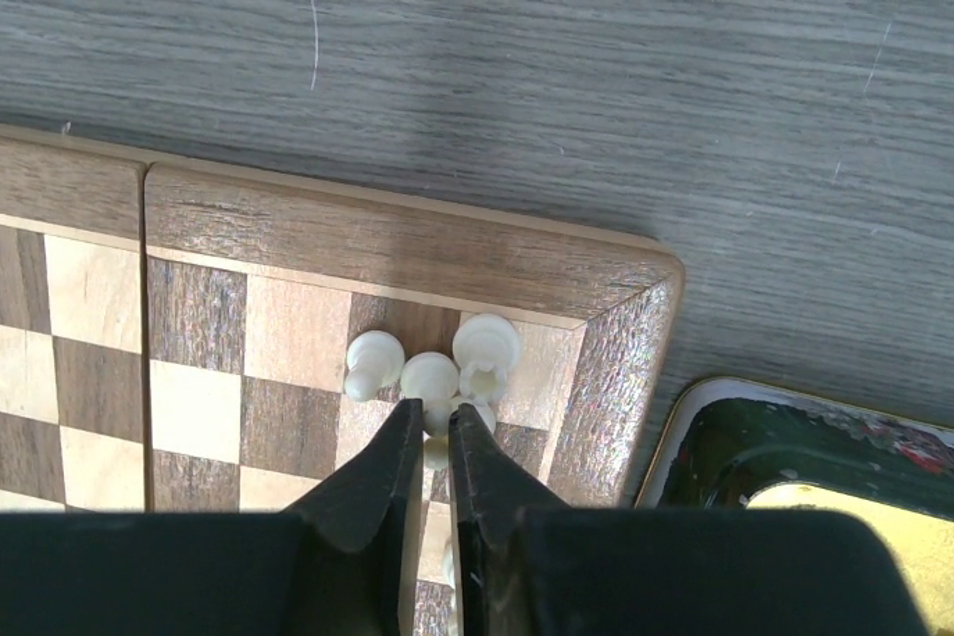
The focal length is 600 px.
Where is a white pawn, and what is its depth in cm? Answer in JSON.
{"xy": [377, 350], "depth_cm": 16.1}
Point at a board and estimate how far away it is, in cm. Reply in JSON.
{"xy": [17, 211], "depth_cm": 16.4}
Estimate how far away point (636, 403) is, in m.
0.164
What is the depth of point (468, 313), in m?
0.160
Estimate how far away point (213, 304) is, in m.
0.167
